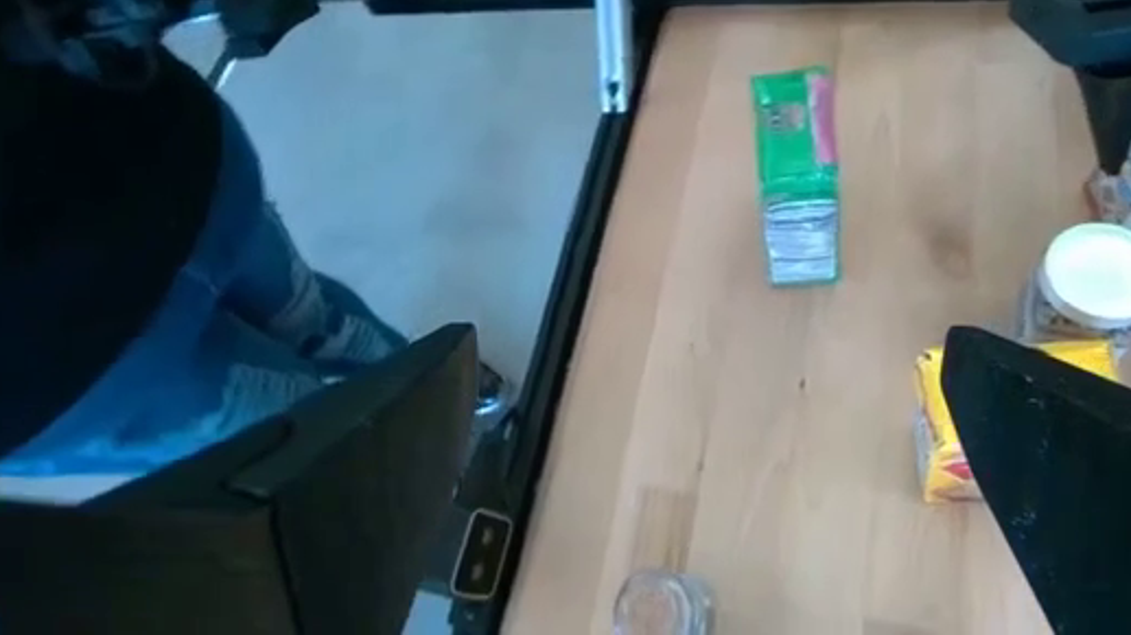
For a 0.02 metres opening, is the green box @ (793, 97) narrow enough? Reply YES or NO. NO.
